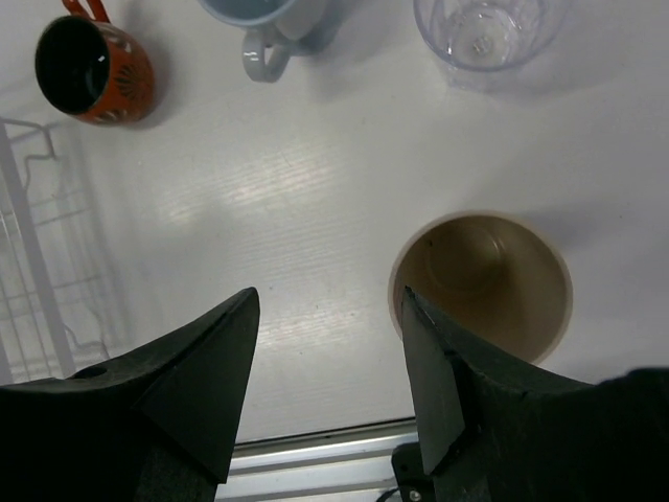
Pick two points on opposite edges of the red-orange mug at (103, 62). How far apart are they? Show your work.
Physical size ~ 8.5 cm
Edge pixels: (36, 62), (148, 62)
Apparent size = 148 - 36 = 112 px
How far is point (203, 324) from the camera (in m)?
0.11
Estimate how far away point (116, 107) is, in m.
0.33
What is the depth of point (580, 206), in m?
0.30
